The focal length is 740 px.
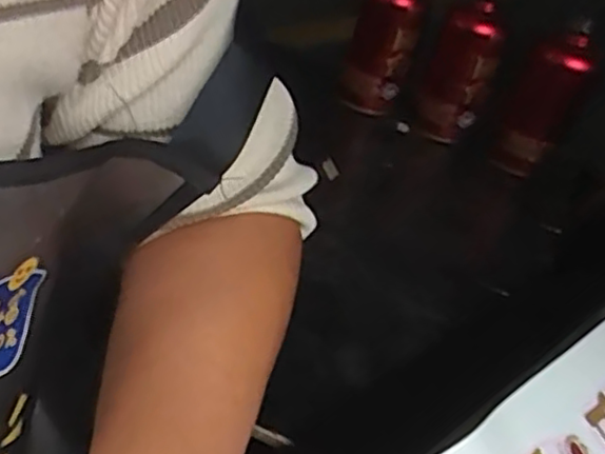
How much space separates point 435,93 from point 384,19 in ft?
0.369

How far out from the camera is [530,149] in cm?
91.8

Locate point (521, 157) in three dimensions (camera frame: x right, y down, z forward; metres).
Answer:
(0.272, -0.087, 0.935)

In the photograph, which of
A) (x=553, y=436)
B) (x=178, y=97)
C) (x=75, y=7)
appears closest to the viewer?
(x=75, y=7)

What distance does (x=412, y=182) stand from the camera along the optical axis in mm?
976

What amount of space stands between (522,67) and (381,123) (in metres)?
0.197

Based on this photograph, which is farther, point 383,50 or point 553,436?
point 383,50

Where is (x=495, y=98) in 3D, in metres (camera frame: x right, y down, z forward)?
(0.243, -0.162, 0.943)

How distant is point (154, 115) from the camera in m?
0.272

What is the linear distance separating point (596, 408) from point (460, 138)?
0.608m

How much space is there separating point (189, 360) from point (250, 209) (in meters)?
0.084

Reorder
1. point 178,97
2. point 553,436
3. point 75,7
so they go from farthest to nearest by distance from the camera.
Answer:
point 553,436
point 178,97
point 75,7

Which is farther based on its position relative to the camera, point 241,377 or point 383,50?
point 383,50

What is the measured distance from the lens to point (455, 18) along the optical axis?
2.976ft

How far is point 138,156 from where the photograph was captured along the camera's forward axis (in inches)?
10.08

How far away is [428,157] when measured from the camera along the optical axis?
96.7 cm

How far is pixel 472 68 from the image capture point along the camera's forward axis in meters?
0.887

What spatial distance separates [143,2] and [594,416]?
29.6 cm

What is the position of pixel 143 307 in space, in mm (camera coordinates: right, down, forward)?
(-63, 32, 290)

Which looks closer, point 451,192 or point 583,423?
point 583,423

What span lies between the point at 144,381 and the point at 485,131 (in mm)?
786

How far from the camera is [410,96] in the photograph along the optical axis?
981mm

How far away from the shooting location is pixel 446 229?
95.1 centimetres
